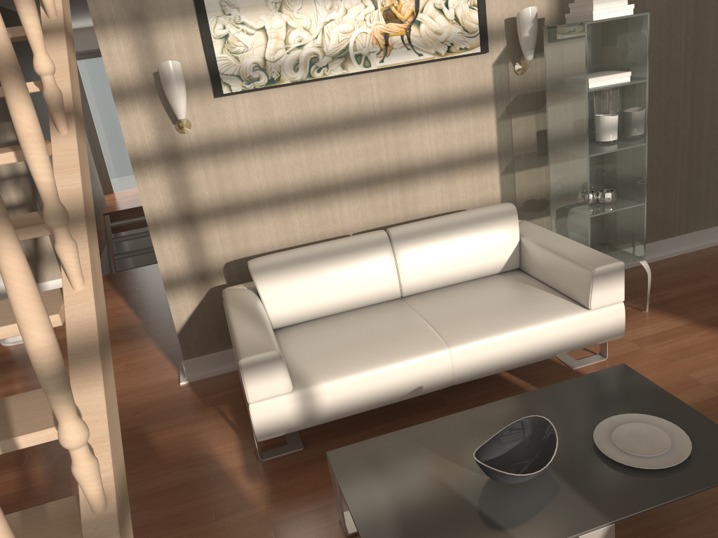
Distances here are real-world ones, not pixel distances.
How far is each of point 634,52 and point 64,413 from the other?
310 centimetres

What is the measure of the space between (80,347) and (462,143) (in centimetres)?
267

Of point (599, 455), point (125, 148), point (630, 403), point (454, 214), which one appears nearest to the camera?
point (599, 455)

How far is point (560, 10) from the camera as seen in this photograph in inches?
139

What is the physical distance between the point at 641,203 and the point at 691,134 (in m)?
1.10

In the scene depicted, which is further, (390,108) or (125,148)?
(125,148)

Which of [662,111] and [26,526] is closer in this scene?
[26,526]

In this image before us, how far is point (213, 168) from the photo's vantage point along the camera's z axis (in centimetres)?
327

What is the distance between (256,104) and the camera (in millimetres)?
3233

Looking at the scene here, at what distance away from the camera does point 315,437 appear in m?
2.86

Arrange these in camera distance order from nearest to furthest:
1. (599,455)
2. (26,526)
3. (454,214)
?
(26,526)
(599,455)
(454,214)

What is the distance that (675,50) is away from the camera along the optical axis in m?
3.82

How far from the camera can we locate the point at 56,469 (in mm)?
2916

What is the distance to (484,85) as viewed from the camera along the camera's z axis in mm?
3550

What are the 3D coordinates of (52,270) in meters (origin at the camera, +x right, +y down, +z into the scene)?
(-2.63, 0.01, 5.35)

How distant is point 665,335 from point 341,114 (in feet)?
6.82

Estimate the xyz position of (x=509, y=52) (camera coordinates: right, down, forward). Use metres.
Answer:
(0.85, -1.23, 3.53)

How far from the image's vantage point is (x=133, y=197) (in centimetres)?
908

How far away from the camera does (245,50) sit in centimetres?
313

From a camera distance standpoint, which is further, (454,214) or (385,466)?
(454,214)

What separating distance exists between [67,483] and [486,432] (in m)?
1.90

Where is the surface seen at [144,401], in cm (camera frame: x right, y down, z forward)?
(-117, 72, 341)

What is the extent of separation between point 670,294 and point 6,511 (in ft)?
11.9
